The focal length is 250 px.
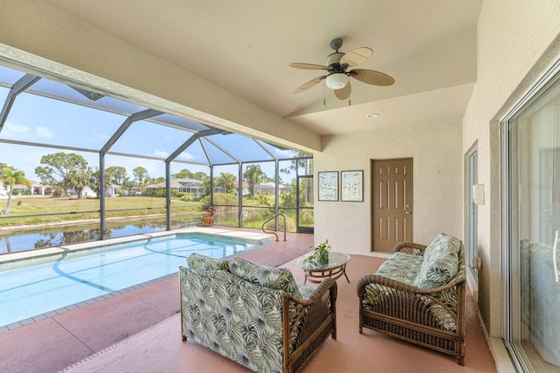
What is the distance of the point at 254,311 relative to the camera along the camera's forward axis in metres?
1.80

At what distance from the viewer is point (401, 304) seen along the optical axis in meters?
2.18

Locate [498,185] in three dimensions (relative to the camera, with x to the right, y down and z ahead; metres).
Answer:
(1.93, -0.01, 2.19)

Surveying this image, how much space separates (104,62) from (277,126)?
267 centimetres

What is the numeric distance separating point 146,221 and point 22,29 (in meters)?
7.28

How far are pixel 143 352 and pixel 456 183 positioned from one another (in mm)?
5187

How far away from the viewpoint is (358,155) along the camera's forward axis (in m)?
5.32

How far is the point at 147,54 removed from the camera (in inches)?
97.4

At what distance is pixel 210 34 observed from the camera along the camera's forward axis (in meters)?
2.45

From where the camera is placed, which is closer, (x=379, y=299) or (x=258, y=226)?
(x=379, y=299)

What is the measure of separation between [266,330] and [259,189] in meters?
7.08

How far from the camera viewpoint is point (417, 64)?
3263 mm

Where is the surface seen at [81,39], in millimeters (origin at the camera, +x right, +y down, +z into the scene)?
(-1636, -1210, 2012)

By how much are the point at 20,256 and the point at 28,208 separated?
1.27 m

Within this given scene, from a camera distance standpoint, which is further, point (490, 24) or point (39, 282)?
point (39, 282)

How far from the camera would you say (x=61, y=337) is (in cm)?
241

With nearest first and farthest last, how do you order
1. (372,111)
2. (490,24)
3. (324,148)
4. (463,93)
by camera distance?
(490,24) < (463,93) < (372,111) < (324,148)

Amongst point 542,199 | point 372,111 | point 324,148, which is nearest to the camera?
point 542,199

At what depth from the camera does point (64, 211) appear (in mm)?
6408

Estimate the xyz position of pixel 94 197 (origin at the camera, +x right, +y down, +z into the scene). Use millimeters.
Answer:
(-5299, 319, 6954)

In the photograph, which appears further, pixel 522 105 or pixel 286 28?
pixel 286 28

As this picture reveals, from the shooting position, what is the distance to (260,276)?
1.82 m

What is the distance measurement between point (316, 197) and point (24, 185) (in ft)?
22.8
